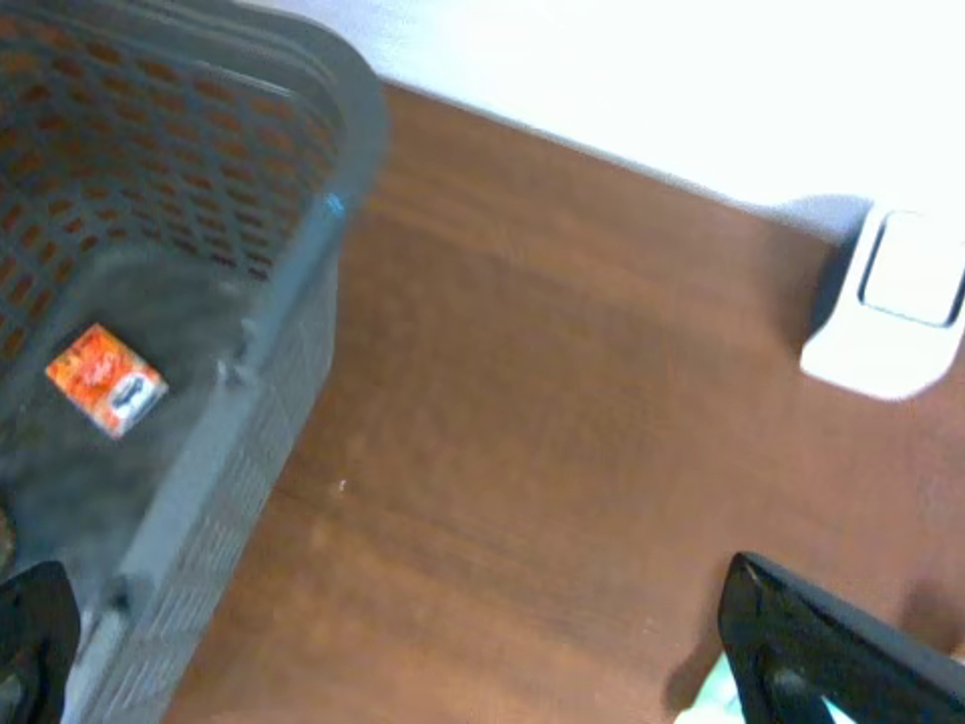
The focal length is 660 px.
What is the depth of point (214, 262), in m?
0.549
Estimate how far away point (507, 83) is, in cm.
60.7
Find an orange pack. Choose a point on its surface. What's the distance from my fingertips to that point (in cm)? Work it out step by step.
Where the fingertips would meet: pixel (398, 594), depth ≈ 9.5 cm
Orange pack: pixel (105, 379), depth ≈ 49.3 cm
Ahead = object depth - fingertip depth = 49.3 - 9.5 = 39.8 cm
Right of the fingertips ≈ -22.6 cm
Down from the fingertips ≈ -2.2 cm
Total distance = √(ahead² + right² + down²) = √(39.8² + (-22.6)² + (-2.2)²) = 45.8 cm
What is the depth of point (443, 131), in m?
0.637
